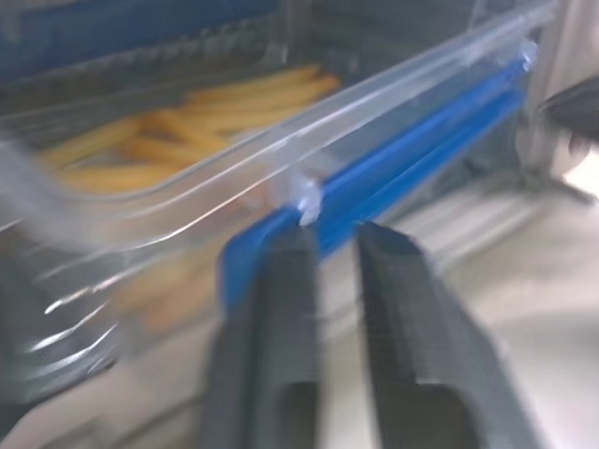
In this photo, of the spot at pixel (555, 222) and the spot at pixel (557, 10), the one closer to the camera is the spot at pixel (557, 10).
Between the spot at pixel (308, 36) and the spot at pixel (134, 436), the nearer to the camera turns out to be the spot at pixel (134, 436).
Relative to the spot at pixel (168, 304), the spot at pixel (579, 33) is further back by 3 inches.
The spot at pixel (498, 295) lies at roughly 9 inches from the camera.
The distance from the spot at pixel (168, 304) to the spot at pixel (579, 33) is 9 inches.
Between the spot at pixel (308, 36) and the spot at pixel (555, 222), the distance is 8 inches.
